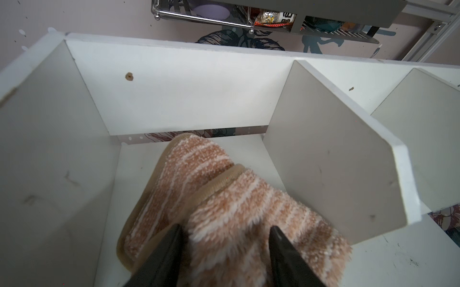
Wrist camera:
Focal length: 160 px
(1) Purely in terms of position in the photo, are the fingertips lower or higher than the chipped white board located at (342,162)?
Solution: lower
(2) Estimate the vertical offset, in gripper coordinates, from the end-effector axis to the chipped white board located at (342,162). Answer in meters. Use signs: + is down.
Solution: -0.022
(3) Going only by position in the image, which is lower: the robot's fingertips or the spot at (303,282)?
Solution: the spot at (303,282)
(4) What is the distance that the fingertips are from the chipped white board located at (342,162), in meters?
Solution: 0.093
